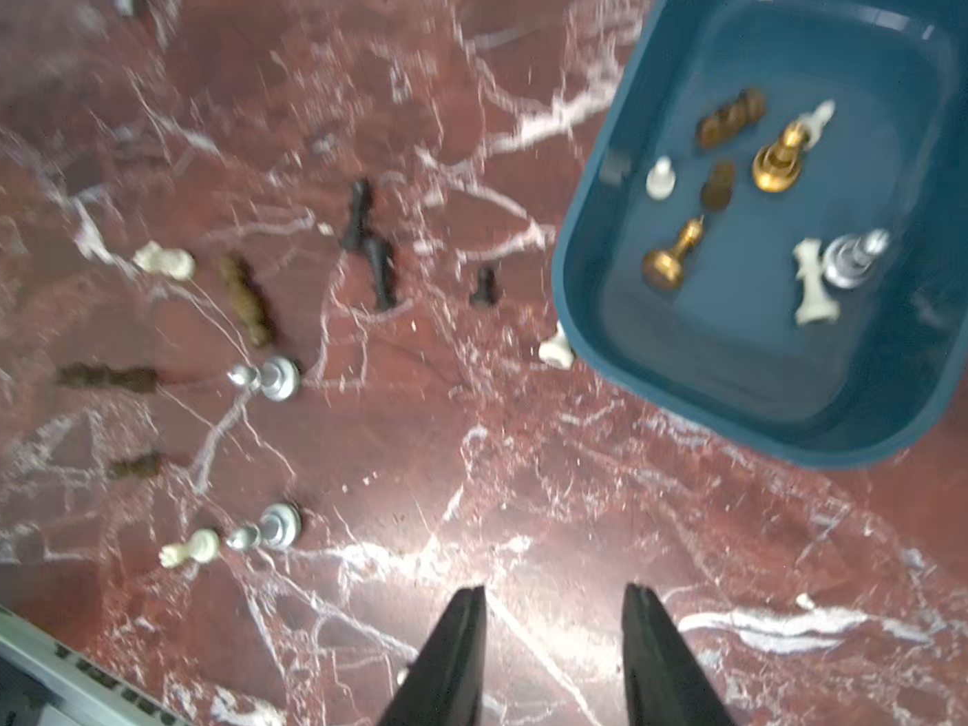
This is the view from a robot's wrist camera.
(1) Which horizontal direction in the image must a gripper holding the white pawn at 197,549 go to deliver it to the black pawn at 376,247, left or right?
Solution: right
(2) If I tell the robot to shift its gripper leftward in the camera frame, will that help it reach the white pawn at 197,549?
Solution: yes
